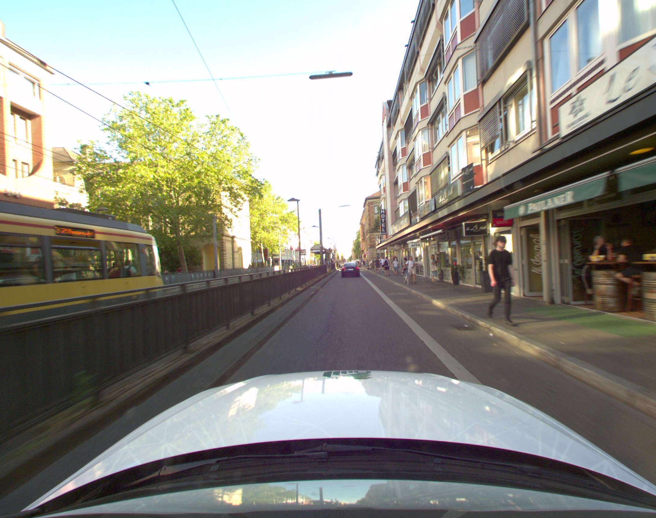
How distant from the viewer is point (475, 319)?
6778mm

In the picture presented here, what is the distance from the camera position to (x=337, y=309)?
372 inches

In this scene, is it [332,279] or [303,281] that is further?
[332,279]

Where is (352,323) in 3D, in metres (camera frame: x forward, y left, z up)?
(7.29, -0.62, -1.58)

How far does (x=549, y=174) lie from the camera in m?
6.18

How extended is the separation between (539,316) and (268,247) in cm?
6135

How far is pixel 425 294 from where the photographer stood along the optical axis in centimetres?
1155

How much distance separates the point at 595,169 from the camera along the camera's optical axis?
5729 millimetres

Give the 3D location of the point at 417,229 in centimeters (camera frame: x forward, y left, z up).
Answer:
(1847, -575, 183)

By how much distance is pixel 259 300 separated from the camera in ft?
24.5

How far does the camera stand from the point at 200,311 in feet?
15.0

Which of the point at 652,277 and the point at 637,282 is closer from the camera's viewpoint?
the point at 652,277

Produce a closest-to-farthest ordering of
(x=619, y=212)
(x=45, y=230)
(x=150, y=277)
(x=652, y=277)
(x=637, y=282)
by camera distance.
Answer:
(x=652, y=277) → (x=637, y=282) → (x=45, y=230) → (x=619, y=212) → (x=150, y=277)

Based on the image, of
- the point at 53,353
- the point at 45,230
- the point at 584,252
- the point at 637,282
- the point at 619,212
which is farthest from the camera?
the point at 619,212

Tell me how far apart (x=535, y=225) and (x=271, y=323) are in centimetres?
844

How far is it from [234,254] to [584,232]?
47.1m

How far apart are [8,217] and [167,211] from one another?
2259 centimetres

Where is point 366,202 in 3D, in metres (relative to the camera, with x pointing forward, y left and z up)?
(76.80, -10.36, 14.73)

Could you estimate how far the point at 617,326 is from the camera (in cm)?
505

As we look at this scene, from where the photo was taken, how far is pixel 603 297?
624 centimetres

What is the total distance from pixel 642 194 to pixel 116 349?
27.7 ft

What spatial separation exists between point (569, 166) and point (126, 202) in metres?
34.4

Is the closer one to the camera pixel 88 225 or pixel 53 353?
pixel 53 353
